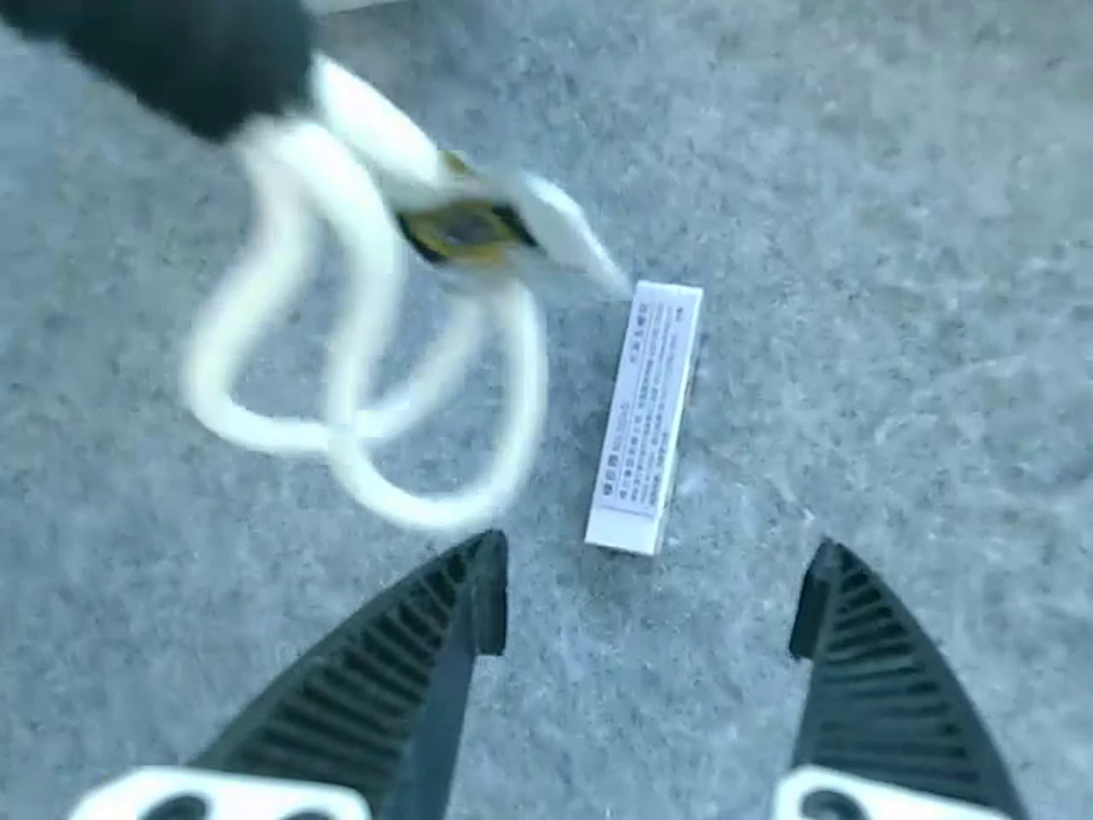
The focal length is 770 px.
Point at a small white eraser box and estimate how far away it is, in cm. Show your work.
Position in the image: (636, 477)
Edge pixels: (621, 549), (674, 284)
Apparent size = √((674 - 621)² + (549 - 284)²) = 270 px
Real size ≈ 6.1 cm
Distance from the camera = focal length · real size / apparent size = 770 · 6.1 / 270 = 17.4 cm
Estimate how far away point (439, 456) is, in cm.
19.5
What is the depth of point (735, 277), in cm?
18.9
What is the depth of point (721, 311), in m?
0.188
